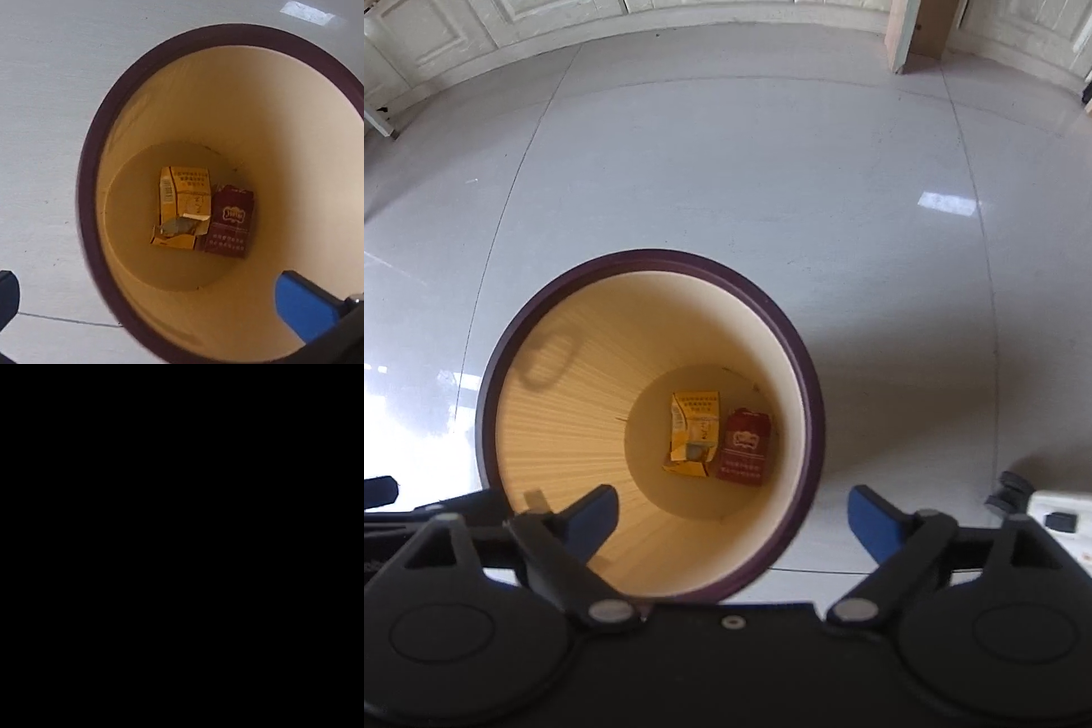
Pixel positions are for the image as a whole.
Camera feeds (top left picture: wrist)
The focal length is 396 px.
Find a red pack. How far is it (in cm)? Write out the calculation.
Pixel: (227, 223)
Edge pixels: (221, 255), (239, 188)
Apparent size = √((239 − 221)² + (255 − 188)²) = 69 px
Physical size ≈ 8.5 cm
Distance = focal length × physical size / apparent size = 396 × 8.5 / 69 = 48.8 cm
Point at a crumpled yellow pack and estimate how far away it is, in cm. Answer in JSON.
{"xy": [183, 215], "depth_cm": 45.5}
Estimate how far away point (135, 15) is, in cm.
51.3
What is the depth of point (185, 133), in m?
0.459
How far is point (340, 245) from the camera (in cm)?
30.9
